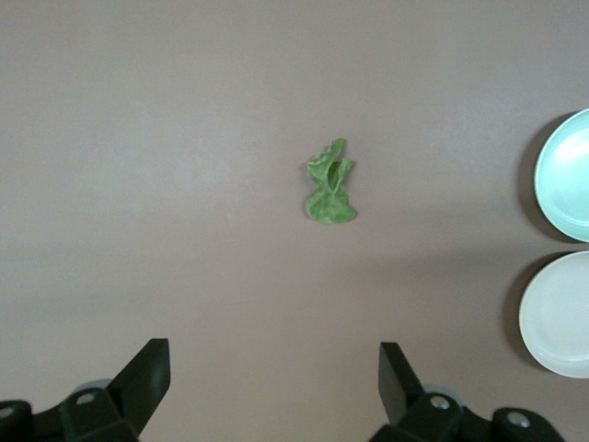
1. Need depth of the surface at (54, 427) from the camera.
9.9 cm.
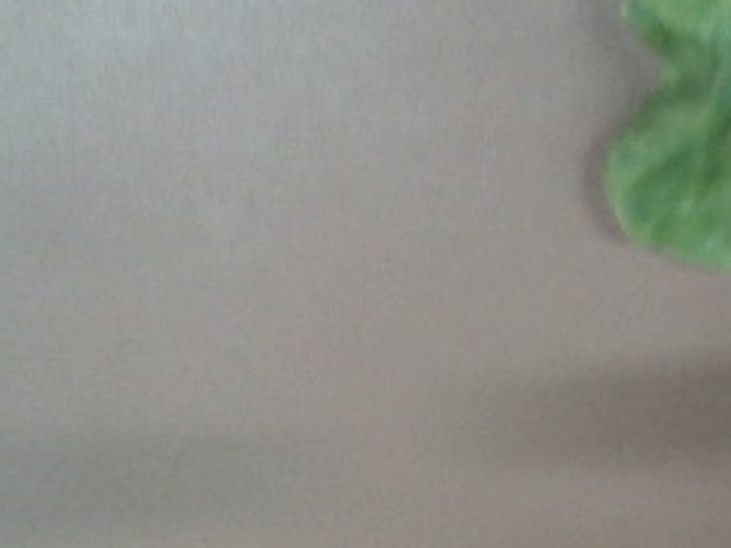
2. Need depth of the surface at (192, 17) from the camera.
33.2 cm.
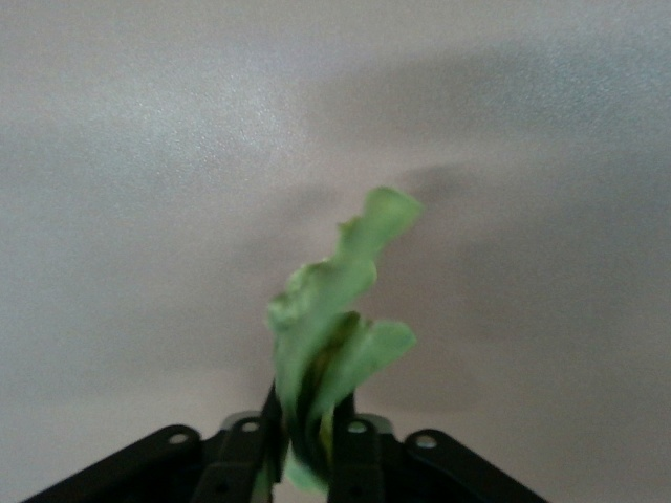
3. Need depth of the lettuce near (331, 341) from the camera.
14.0 cm.
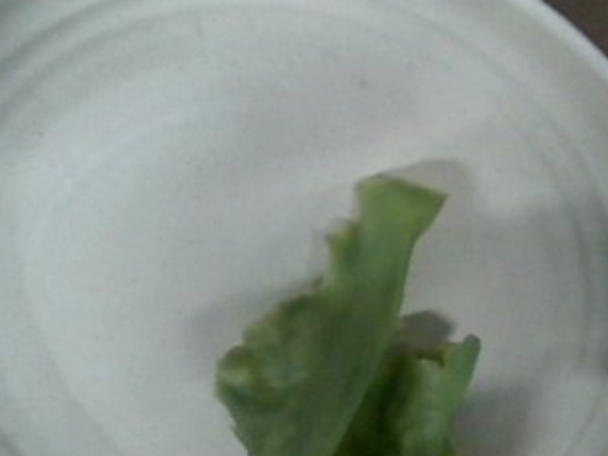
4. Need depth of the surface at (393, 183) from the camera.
16.1 cm.
